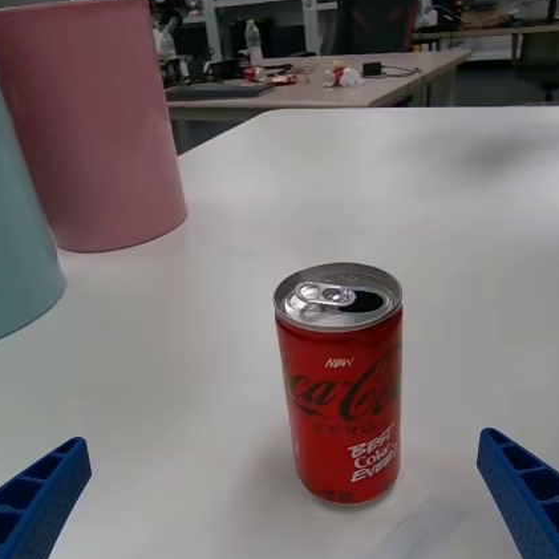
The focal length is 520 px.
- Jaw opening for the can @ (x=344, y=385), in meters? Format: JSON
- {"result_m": 0.049}
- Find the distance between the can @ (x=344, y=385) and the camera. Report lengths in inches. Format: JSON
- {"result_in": 8.1}
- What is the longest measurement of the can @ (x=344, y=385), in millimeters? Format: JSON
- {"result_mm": 111}
